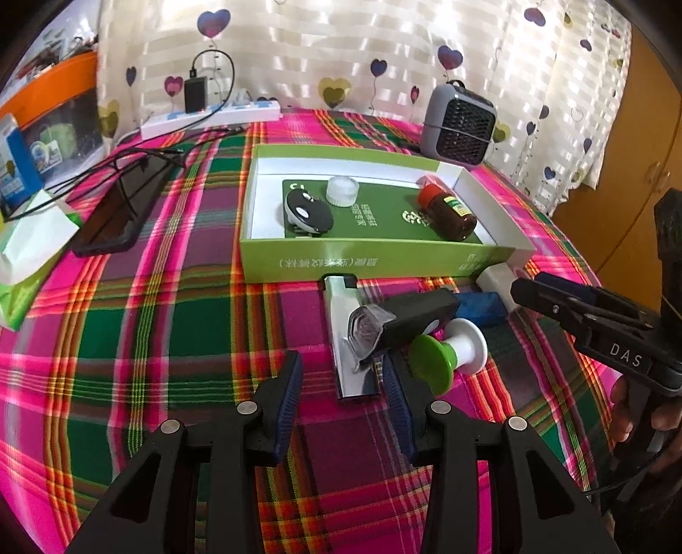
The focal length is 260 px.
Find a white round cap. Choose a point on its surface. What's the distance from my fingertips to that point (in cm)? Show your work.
Where the fingertips would meet: pixel (340, 358), depth ≈ 13.1 cm
White round cap: pixel (342, 189), depth ≈ 20.9 cm
Forward = object depth - fingertip depth = 20.9 - 13.1 = 7.8 cm
Right of the fingertips ≈ 0.1 cm
Down from the fingertips ≈ -11.9 cm
Distance = √(forward² + right² + down²) = √(7.8² + 0.1² + (-11.9)²) = 14.2 cm
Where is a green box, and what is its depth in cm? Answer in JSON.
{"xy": [275, 255], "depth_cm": 14.0}
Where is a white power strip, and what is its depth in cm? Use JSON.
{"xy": [264, 110], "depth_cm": 35.3}
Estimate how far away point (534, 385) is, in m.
0.14
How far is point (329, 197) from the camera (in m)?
0.22
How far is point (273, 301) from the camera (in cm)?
15.1
